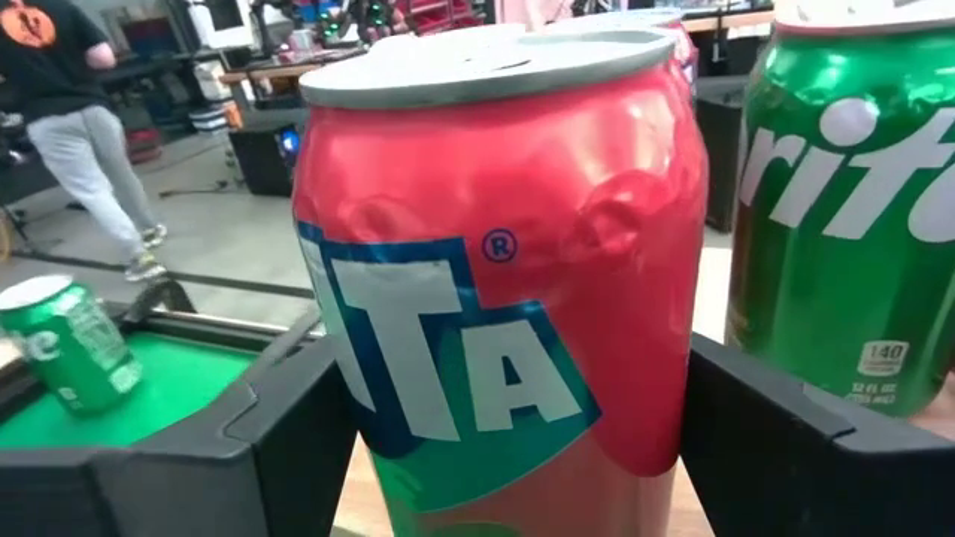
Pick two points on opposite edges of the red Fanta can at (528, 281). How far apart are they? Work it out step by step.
True size ≈ 5.5 cm
Edges: (312, 281), (696, 281)
Size in pixels = 696 - 312 = 384 px
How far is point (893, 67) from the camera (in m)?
0.106
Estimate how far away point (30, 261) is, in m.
2.981
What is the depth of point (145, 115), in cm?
470.0
